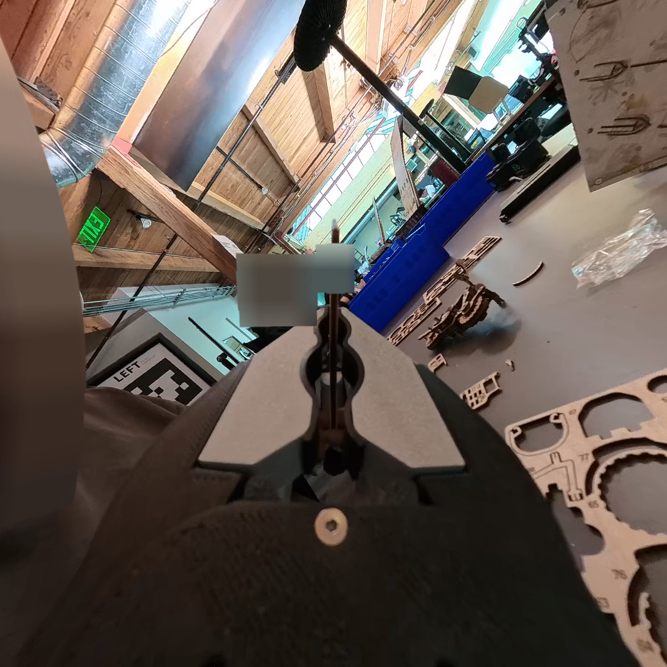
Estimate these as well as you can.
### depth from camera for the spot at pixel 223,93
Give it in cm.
211.7 centimetres.

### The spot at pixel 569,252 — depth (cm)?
28.0 centimetres.

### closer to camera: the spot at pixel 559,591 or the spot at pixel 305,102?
The spot at pixel 559,591.

